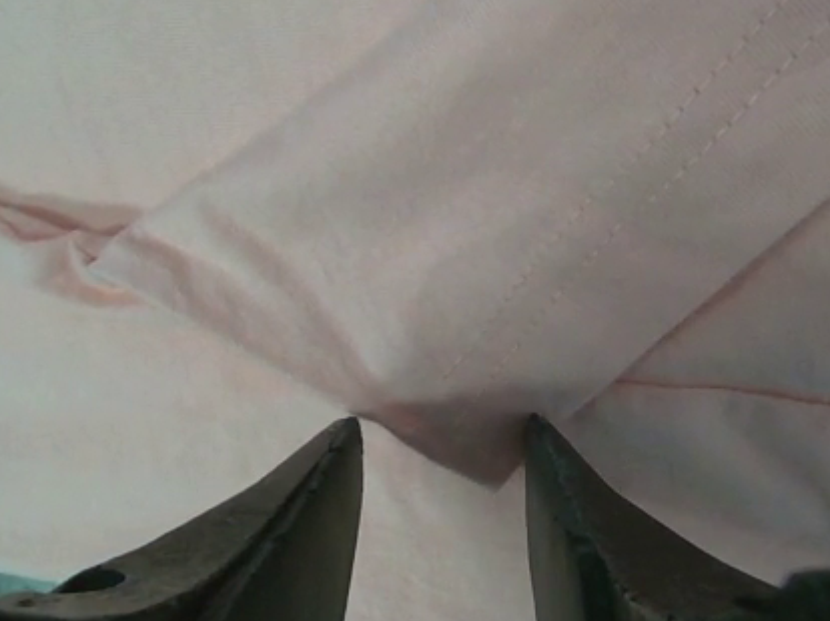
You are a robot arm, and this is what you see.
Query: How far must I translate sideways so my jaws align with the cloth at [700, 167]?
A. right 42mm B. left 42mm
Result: A
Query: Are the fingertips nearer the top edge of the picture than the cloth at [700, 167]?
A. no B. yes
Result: A
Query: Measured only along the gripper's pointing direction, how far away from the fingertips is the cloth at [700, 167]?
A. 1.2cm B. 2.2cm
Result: B
